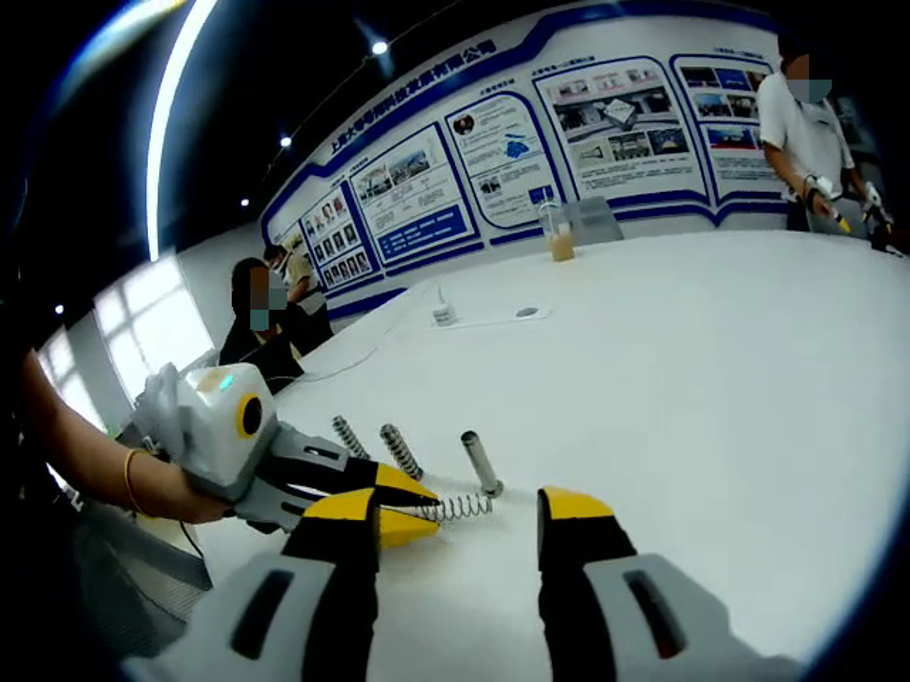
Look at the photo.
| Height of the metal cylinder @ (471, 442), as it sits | 5.8 cm |
